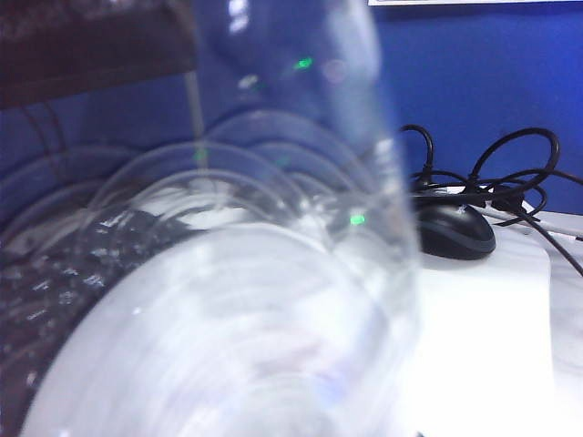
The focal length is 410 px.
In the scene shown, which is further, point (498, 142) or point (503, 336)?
point (498, 142)

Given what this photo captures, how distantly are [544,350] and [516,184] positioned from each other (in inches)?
8.34

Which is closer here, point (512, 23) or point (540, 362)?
point (540, 362)

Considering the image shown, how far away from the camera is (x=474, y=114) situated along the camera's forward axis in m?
0.482

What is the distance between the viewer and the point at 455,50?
47.3 centimetres

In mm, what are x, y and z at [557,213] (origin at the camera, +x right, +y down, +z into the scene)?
(296, -7, 478)

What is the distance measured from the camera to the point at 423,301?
0.929 ft

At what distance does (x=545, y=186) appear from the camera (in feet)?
1.541

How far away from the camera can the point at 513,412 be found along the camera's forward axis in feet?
0.672

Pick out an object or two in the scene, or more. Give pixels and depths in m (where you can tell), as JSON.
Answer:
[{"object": "clear ribbed bottle", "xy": [274, 274]}, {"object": "black mouse", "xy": [451, 228], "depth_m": 0.311}]

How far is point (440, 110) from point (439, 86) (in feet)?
0.091

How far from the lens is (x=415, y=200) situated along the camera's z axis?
340 mm

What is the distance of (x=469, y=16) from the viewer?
1.486 ft

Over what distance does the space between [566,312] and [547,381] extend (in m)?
0.144

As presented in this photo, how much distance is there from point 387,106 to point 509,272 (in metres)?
0.289

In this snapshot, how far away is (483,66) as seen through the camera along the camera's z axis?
46.1 centimetres

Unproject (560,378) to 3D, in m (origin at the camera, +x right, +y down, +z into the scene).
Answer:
(0.177, 0.107, 0.280)

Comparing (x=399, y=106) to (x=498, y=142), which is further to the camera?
(x=399, y=106)
